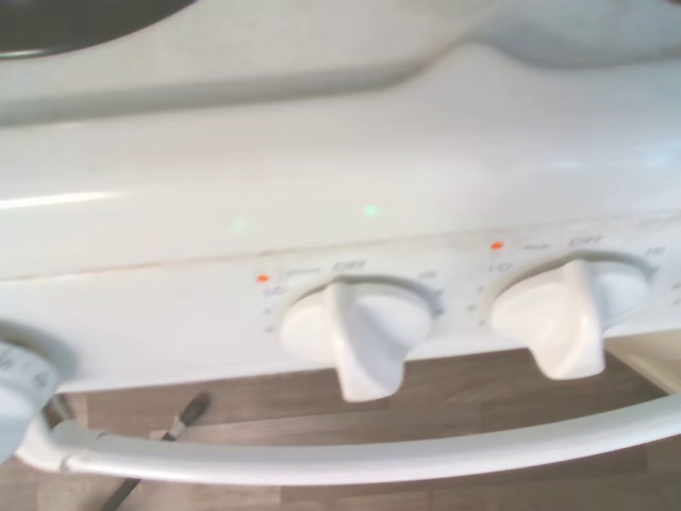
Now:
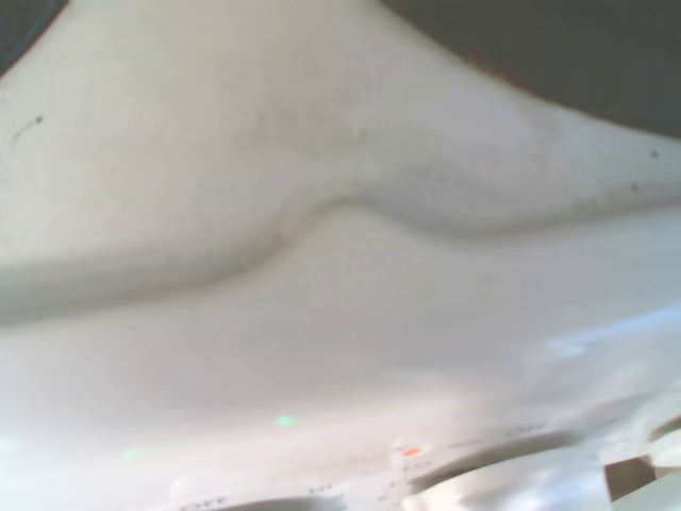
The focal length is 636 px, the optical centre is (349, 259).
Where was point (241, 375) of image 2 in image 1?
[388, 145]
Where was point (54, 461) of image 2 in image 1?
[270, 189]
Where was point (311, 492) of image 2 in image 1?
[421, 277]
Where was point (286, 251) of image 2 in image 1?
[422, 69]
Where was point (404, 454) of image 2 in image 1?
[490, 247]
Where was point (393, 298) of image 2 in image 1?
[493, 103]
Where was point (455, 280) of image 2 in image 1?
[538, 95]
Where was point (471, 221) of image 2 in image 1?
[555, 66]
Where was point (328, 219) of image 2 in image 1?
[452, 49]
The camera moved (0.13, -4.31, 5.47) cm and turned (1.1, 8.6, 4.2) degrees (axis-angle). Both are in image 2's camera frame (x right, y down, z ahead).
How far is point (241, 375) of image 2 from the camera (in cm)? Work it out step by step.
In image 1: (388, 145)
Lens distortion: small
Corrected for the turn = (388, 145) rotated by (-1.1, -8.6, -4.2) degrees = (284, 158)
Disparity in y = 158 - 375 = -217 px
Pixels from centre = 158 - 259 = -101 px
Depth = (focal length * move down - pixels from centre * move ahead) / disparity = (636 * (-4.31) - (-101) * 5.47) / (-217) = (-2741.16 - (-552.47)) / (-217) = -2188.69 / (-217) = 10.1 cm
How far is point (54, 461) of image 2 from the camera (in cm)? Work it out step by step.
In image 1: (270, 189)
Lens distortion: small
Corrected for the turn = (270, 189) rotated by (-1.1, -8.6, -4.2) degrees = (166, 209)
Disparity in y = 209 - 461 = -252 px
Pixels from centre = 209 - 259 = -50 px
Depth = (focal length * move down - pixels from centre * move ahead) / disparity = (636 * (-4.31) - (-50) * 5.47) / (-252) = (-2741.16 - (-273.5)) / (-252) = -2467.66 / (-252) = 9.8 cm
